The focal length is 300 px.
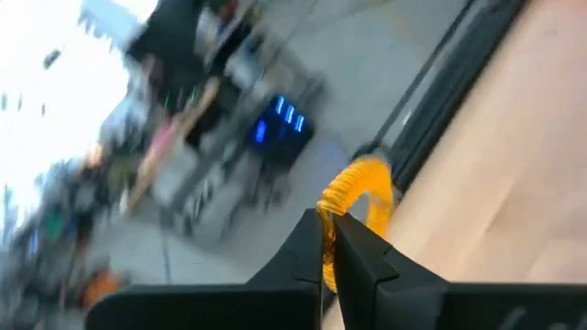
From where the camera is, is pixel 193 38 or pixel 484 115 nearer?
pixel 484 115

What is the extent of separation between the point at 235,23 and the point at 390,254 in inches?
121.10

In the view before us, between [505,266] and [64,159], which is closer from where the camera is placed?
[505,266]

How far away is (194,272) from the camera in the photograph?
2.590 metres

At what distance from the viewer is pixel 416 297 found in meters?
0.042

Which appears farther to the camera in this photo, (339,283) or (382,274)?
(339,283)

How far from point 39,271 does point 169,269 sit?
126.2cm

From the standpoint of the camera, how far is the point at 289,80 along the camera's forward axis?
3.000 meters

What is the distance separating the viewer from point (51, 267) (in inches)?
118.26

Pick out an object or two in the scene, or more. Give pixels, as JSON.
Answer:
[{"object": "orange-yellow spring keychain", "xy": [362, 196]}]

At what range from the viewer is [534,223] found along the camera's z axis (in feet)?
0.888

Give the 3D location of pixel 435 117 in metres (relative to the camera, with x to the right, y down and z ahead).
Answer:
(0.196, -0.071, 0.416)

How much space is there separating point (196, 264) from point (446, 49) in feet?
8.519

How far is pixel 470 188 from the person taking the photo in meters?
0.334

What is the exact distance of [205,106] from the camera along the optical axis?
8.305ft

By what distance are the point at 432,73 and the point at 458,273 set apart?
1883 mm

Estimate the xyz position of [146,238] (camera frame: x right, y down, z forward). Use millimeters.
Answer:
(-1574, 744, 3108)

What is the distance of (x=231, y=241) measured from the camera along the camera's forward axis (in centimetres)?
245.2
